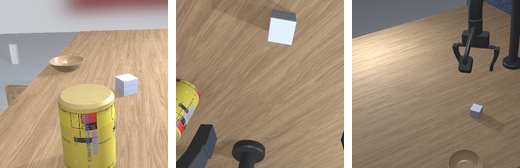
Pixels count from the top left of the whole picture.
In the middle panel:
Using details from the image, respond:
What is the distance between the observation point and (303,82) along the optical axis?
1.210 ft

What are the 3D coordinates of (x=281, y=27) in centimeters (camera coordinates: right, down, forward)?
(3.1, -8.0, 26.7)

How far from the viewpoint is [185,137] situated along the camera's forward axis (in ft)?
1.713

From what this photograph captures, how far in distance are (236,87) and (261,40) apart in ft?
0.387

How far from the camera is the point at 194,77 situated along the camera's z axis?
1.277 ft

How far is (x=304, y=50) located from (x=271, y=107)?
0.156 meters

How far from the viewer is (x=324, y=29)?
0.297m

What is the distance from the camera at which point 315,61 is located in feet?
1.103

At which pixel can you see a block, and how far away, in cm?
[282, 27], 26.6 cm

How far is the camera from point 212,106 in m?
0.437

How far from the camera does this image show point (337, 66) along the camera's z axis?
337 millimetres

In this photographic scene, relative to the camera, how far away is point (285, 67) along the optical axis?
1.152ft

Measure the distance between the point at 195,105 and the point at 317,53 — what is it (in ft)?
0.847

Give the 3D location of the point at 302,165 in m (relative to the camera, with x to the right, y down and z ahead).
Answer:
(0.129, 0.251, 0.566)
